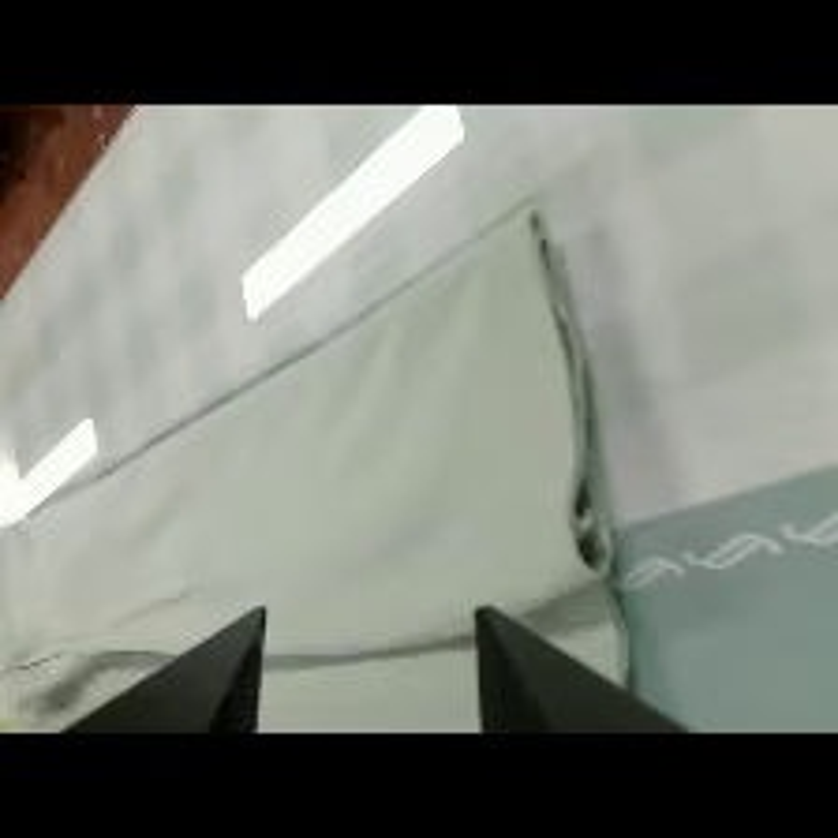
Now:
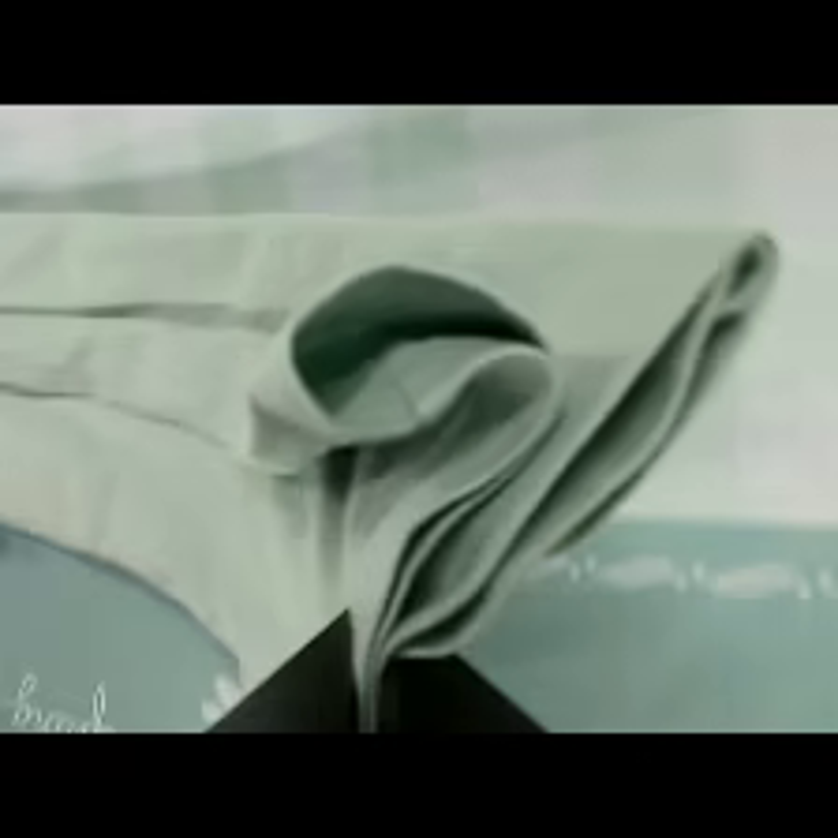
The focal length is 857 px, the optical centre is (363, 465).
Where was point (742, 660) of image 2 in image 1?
[668, 623]
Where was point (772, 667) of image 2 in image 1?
[690, 622]
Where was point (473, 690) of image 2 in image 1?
on the gripper
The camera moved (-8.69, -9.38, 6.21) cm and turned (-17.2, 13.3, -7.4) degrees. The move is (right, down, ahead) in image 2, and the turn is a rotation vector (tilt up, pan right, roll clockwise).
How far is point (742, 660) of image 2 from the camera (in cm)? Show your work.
Match in image 1: (668, 623)
Lens distortion: small
Without the rotation = (668, 623) rotated by (17.2, -13.3, 7.4) degrees = (449, 385)
Disparity in x = 449 − 742 = -293 px
Pixels from centre = 449 − 363 = 86 px
Depth = (focal length × move right − pixels from centre × move ahead) / disparity = (857 × (-8.69) − 86 × 6.21) / (-293) = (-7447.33 − 534.06) / (-293) = -7981.39 / (-293) = 27.2 cm
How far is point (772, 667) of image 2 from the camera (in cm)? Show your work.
Match in image 1: (690, 622)
Lens distortion: small
Without the rotation = (690, 622) rotated by (17.2, -13.3, 7.4) degrees = (468, 386)
Disparity in x = 468 − 772 = -304 px
Pixels from centre = 468 − 363 = 105 px
Depth = (focal length × move right − pixels from centre × move ahead) / disparity = (857 × (-8.69) − 105 × 6.21) / (-304) = (-7447.33 − 652.05) / (-304) = -8099.38 / (-304) = 26.6 cm
